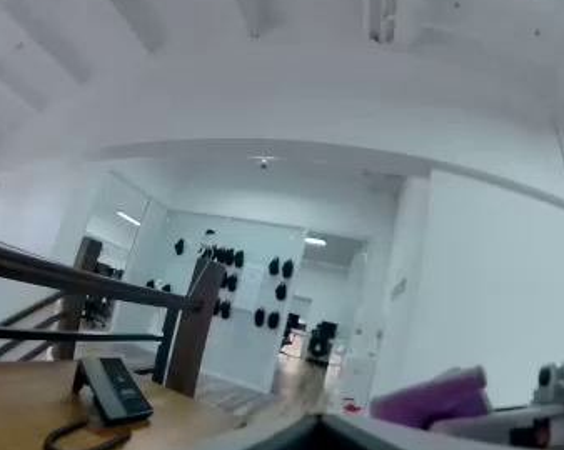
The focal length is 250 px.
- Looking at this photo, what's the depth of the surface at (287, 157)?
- That's 2.30 metres.
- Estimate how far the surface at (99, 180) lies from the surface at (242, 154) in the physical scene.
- Estimated: 2.59 metres.
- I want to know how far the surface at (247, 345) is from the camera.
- I'd say 3.74 metres.
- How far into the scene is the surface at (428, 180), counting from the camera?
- It's 2.02 metres away.
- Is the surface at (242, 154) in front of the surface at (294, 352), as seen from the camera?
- Yes.
